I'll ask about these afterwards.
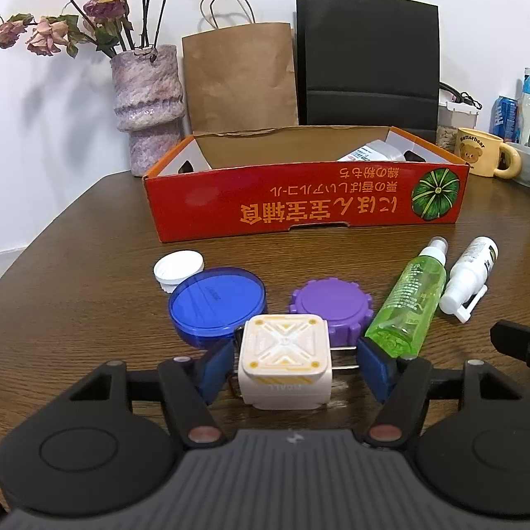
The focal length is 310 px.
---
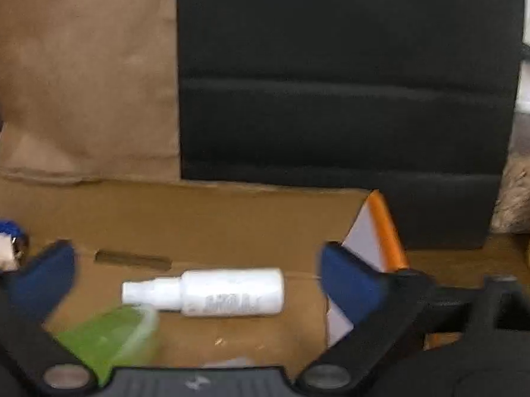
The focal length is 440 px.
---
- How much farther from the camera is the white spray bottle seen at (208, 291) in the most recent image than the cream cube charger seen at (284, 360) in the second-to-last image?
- 0.122 m.
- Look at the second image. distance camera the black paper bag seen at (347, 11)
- 0.274 m.
